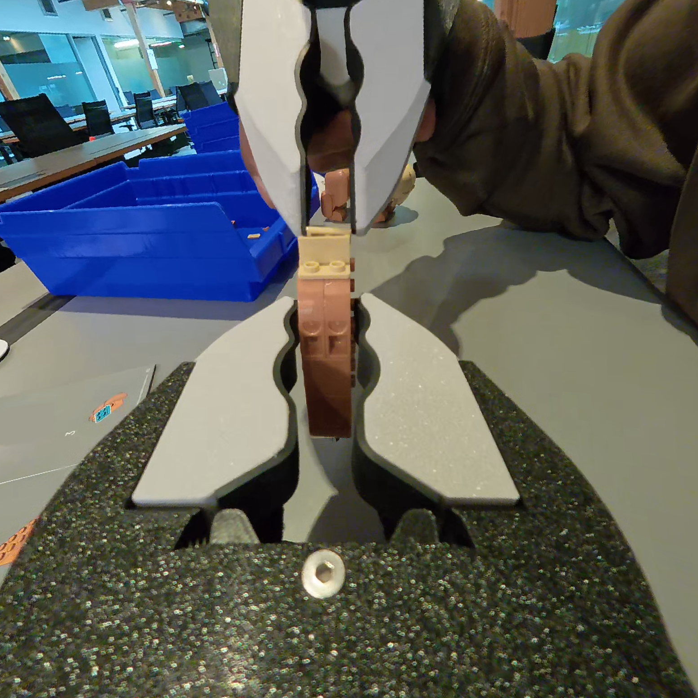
The distance between the lens and the spot at pixel (279, 87) is twelve centimetres.
The distance between the lens and the spot at pixel (446, 525) is seven centimetres.
The distance between the lens and the spot at pixel (168, 452) is seven centimetres.
The camera sees the spot at pixel (199, 97) at a depth of four hundred twenty-one centimetres.
